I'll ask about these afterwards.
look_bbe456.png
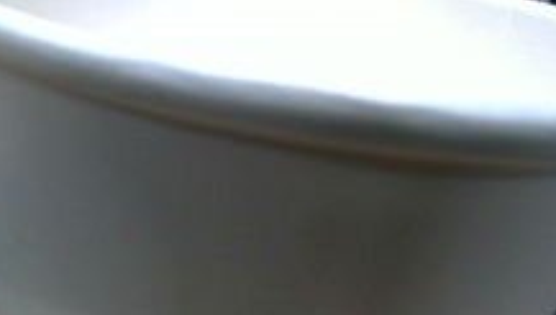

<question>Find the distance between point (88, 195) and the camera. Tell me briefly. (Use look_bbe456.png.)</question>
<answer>Close to 5.1 cm.</answer>
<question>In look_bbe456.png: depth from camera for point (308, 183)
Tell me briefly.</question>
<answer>4.8 cm.</answer>
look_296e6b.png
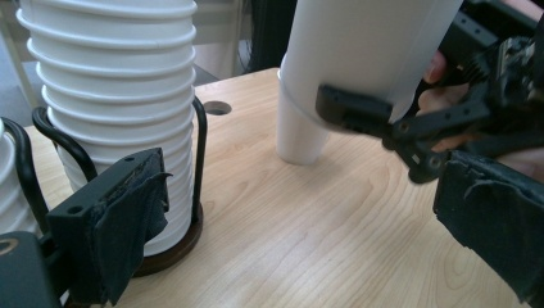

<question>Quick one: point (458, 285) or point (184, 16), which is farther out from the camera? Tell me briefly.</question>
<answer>Point (458, 285), by depth.</answer>
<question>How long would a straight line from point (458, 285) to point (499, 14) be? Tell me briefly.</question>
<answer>Roughly 23.4 cm.</answer>
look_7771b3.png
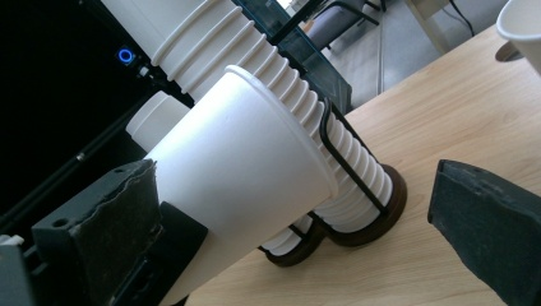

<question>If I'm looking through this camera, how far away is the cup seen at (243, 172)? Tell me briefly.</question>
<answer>Approximately 12.3 cm.</answer>
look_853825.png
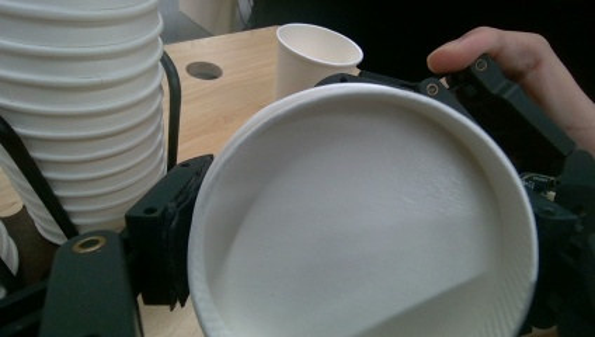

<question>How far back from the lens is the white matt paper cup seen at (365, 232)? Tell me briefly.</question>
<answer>Roughly 8.1 cm.</answer>
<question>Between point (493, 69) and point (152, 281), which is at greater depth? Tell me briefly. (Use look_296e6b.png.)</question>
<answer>Point (152, 281) is the farther one.</answer>
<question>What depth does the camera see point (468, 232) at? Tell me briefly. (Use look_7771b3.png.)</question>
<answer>Depth: 7.2 cm.</answer>
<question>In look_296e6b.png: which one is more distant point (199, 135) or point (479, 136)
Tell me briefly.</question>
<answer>The more distant is point (199, 135).</answer>
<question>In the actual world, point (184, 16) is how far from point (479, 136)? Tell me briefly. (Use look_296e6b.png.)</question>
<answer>Looks like 16.8 cm.</answer>
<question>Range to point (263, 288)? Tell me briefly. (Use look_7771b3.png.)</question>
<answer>It's roughly 35.5 cm from the lens.</answer>
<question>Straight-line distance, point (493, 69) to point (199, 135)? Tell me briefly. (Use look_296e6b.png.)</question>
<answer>Around 18.5 cm.</answer>
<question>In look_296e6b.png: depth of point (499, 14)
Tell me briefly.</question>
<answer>It's about 16.2 cm away.</answer>
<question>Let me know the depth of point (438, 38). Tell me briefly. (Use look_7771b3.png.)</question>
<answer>Approximately 142.3 cm.</answer>
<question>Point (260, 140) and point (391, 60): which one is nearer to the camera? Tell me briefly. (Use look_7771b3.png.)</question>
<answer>I'd say point (260, 140).</answer>
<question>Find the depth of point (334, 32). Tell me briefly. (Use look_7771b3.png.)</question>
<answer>I'd say 312.3 cm.</answer>
